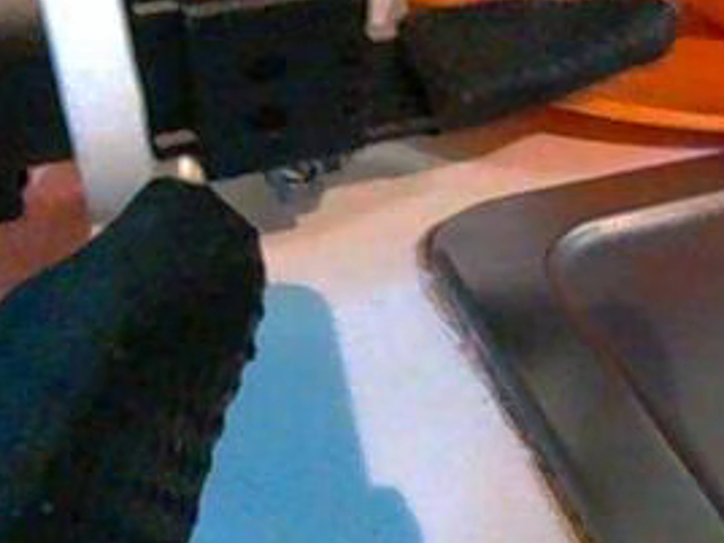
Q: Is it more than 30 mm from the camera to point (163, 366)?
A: Yes
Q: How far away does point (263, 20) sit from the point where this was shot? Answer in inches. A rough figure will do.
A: Around 7 in.
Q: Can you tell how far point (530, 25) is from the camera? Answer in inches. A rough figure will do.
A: Its depth is about 9 in.
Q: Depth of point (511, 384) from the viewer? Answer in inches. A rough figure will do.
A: Point (511, 384) sits about 8 in away.
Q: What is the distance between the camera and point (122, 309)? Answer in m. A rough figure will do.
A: Close to 0.08 m.
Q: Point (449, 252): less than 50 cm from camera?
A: Yes
